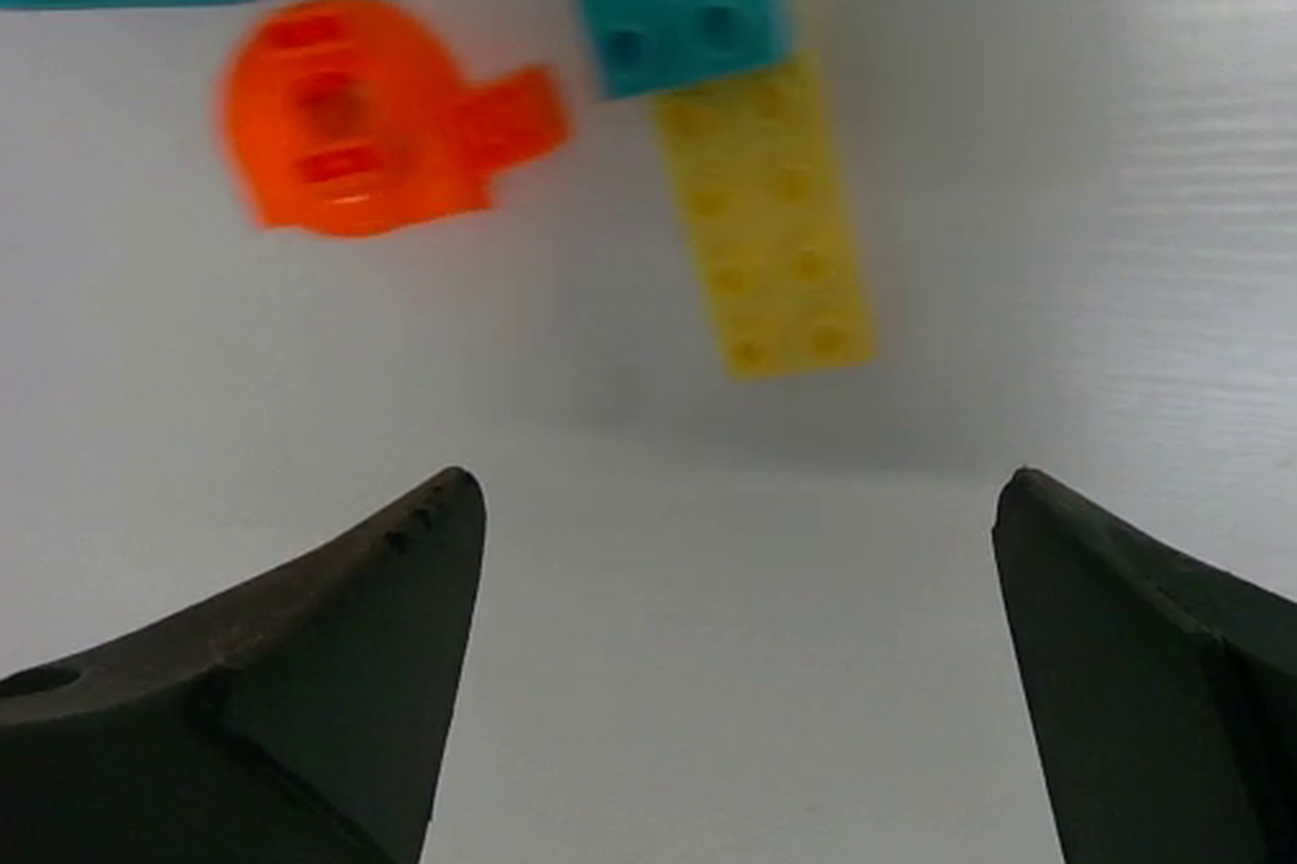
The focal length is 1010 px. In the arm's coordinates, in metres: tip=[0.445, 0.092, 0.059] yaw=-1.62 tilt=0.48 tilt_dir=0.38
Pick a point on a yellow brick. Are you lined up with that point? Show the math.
Yellow brick: at (747, 139)
Spot straight below the gripper: (801, 335)
Gap right in the image: about -0.010 m
Gap up in the image: about 0.040 m
Image right, in the arm's axes = (cos(yaw), sin(yaw)) = (cos(-1.62), sin(-1.62)) = (-0.049, -0.999)
Image up, in the arm's axes = (-sin(yaw), cos(yaw)) = (0.999, -0.049)
Move = gap right * image right + gap up * image up = -0.010 * (-0.049, -0.999) + 0.040 * (0.999, -0.049) = (0.040, 0.008) m
Target = tip + move = (0.445, 0.092) + (0.040, 0.008) = (0.485, 0.100) m
Length of the move = sqrt(0.040^2 + 0.008^2) = 0.041 m
Lined up (within 0.02 m)? 0.041 >= 0.02, so no
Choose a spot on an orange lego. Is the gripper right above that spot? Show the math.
Orange lego: at (360, 132)
Spot straight below the gripper: (801, 335)
Gap right in the image: about -0.081 m
Gap up in the image: about 0.041 m
Image right, in the arm's axes = (cos(yaw), sin(yaw)) = (cos(-1.62), sin(-1.62)) = (-0.049, -0.999)
Image up, in the arm's axes = (-sin(yaw), cos(yaw)) = (0.999, -0.049)
Move = gap right * image right + gap up * image up = -0.081 * (-0.049, -0.999) + 0.041 * (0.999, -0.049) = (0.045, 0.079) m
Target = tip + move = (0.445, 0.092) + (0.045, 0.079) = (0.490, 0.171) m
Length of the move = sqrt(0.045^2 + 0.079^2) = 0.091 m
Lined up (within 0.02 m)? 0.091 >= 0.02, so no
